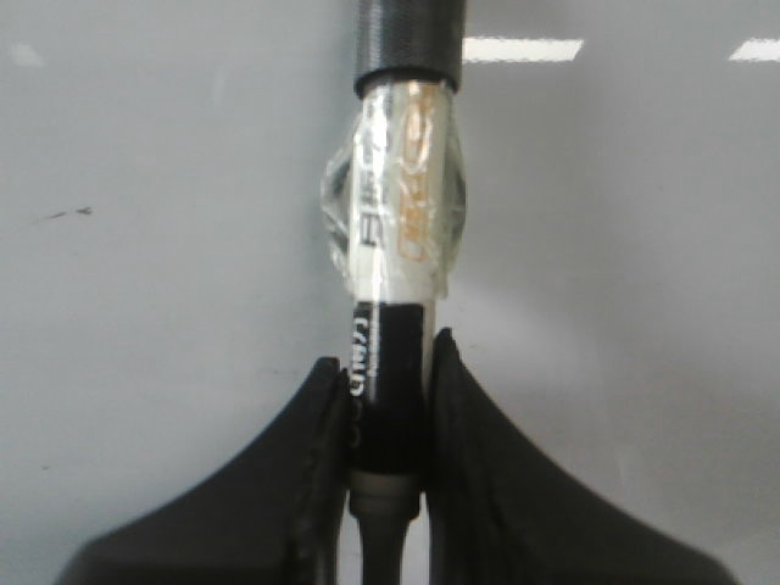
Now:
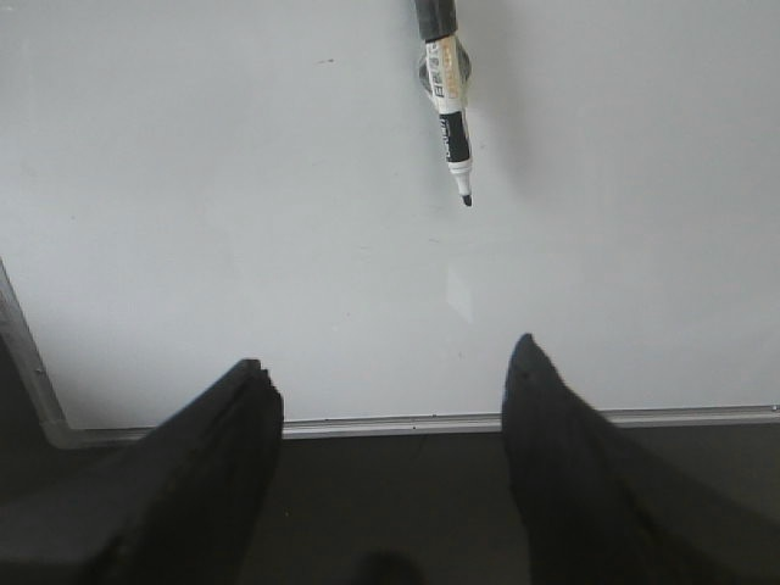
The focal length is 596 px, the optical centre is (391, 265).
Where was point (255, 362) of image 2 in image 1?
on the gripper
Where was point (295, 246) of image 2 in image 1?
out of view
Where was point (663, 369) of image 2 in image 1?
out of view
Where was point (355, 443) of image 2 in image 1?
out of view
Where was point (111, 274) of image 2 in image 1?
out of view
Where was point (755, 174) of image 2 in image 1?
out of view
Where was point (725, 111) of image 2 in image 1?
out of view
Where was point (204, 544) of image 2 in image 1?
on the gripper
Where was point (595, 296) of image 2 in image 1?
out of view
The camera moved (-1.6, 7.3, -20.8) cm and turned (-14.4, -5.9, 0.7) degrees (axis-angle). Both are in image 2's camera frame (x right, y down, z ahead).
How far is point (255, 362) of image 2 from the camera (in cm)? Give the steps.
Same point in image 1: it moves with the camera, so can't triangulate
Depth by eye ≈ 11.2 cm
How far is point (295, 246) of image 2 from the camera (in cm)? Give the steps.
Same point in image 1: out of view, so can't triangulate
Depth by eye ≈ 40.2 cm
